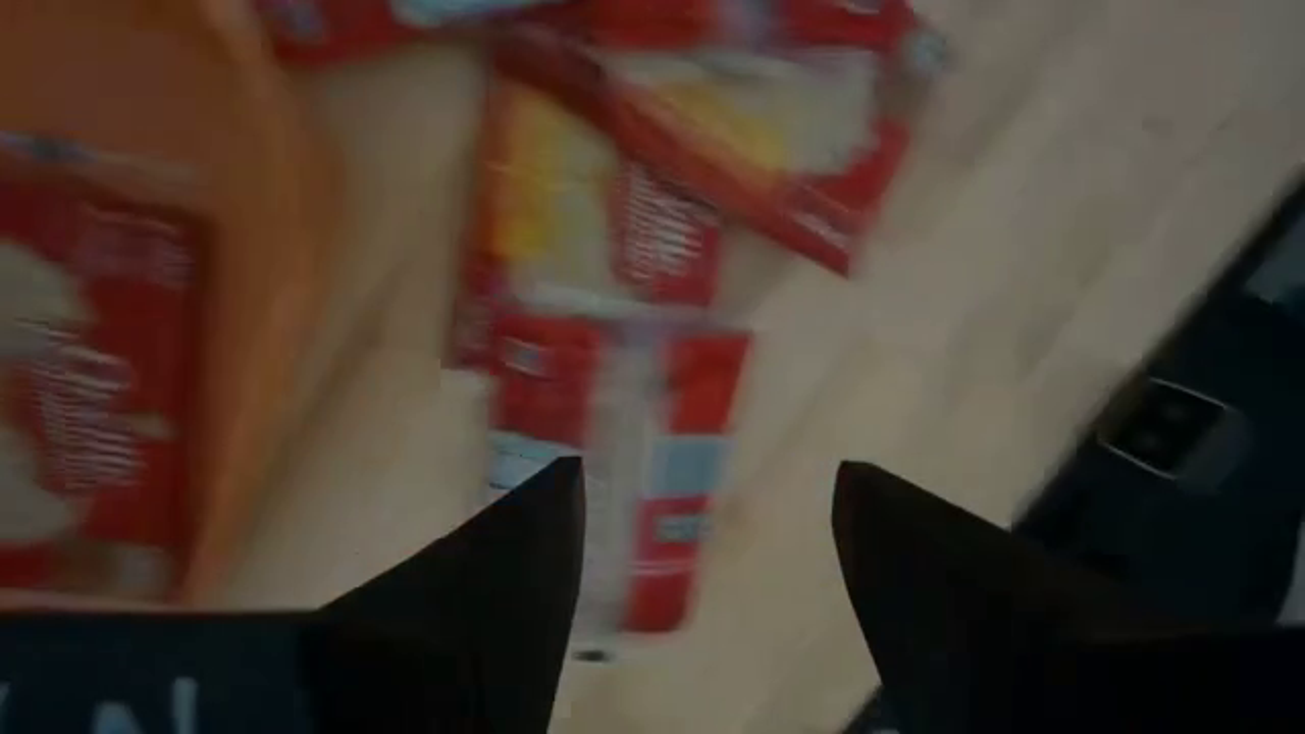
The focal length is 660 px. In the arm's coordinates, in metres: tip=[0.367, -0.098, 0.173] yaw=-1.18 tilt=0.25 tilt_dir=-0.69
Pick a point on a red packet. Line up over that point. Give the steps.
Red packet: at (102, 255)
Going straight down, the gripper lands at: (593, 331)
Gap right in the image: about -0.167 m
Gap up in the image: about 0.033 m
Image right, in the arm's axes = (cos(yaw), sin(yaw)) = (cos(-1.18), sin(-1.18)) = (0.381, -0.925)
Image up, in the arm's axes = (-sin(yaw), cos(yaw)) = (0.925, 0.381)
Move = gap right * image right + gap up * image up = -0.167 * (0.381, -0.925) + 0.033 * (0.925, 0.381) = (-0.033, 0.167) m
New position = tip + move = (0.367, -0.098) + (-0.033, 0.167) = (0.334, 0.069) m
Distance to move = sqrt((-0.033)^2 + 0.167^2) = 0.170 m
Lined up to begin with (within 0.02 m)? 0.170 >= 0.02, so no
